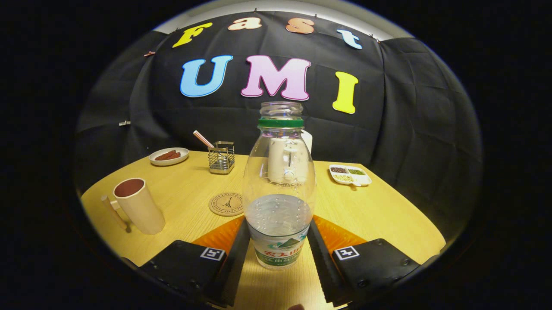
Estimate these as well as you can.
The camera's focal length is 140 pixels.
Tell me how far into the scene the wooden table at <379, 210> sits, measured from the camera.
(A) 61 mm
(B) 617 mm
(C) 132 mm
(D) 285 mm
D

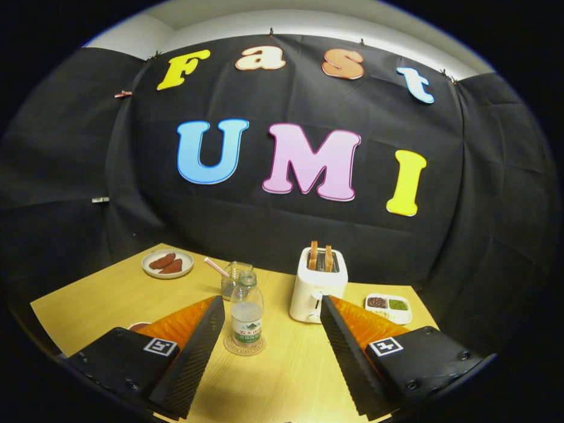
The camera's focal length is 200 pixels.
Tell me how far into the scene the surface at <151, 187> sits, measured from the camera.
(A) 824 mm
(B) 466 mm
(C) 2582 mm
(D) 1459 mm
A

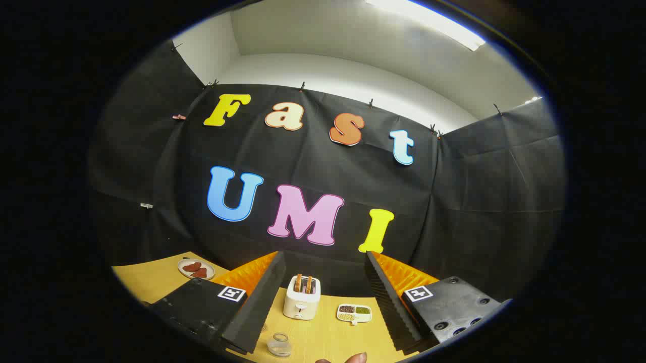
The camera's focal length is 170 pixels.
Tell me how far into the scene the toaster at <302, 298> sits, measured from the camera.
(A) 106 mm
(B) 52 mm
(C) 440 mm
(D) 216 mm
C

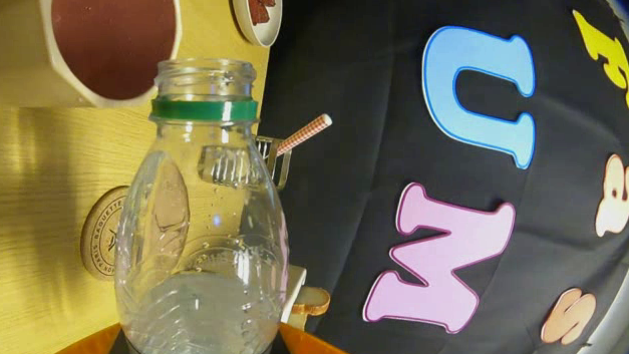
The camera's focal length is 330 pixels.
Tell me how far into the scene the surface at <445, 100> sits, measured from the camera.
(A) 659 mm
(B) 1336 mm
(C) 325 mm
A

